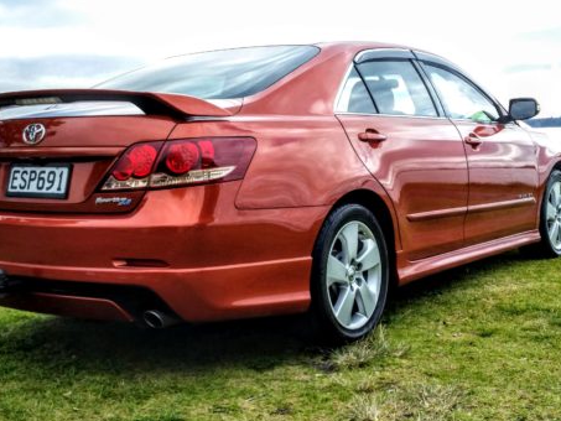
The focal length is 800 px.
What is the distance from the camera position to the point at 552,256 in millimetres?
6187

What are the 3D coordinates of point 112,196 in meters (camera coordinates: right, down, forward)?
(-0.66, -0.06, 3.15)

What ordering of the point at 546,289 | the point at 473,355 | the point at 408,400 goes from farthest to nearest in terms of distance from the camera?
the point at 546,289 → the point at 473,355 → the point at 408,400

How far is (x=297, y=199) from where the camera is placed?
11.3ft

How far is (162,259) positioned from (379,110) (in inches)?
66.2

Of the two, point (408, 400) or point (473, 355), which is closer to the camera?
point (408, 400)

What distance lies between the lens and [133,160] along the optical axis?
10.2ft

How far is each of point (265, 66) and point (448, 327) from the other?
5.31 ft

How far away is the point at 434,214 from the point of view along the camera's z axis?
4501 mm

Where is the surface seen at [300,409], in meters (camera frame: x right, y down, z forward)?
(0.07, 0.73, 2.97)

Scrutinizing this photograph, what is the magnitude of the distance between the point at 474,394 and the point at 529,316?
1.36 metres

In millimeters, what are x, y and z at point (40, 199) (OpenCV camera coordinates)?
(-998, -44, 3313)

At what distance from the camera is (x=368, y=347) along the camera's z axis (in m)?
3.71

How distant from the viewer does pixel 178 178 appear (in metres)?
3.12

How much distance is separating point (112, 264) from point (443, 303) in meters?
2.26

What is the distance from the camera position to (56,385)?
3.33 m

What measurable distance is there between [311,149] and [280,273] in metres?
0.57

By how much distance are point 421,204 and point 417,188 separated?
0.10 m

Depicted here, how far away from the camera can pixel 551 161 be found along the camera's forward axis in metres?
6.18

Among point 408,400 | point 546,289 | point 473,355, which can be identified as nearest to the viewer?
point 408,400

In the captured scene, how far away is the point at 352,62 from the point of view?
13.6 feet

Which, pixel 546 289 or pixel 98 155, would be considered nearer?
pixel 98 155

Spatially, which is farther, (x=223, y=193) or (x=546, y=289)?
(x=546, y=289)
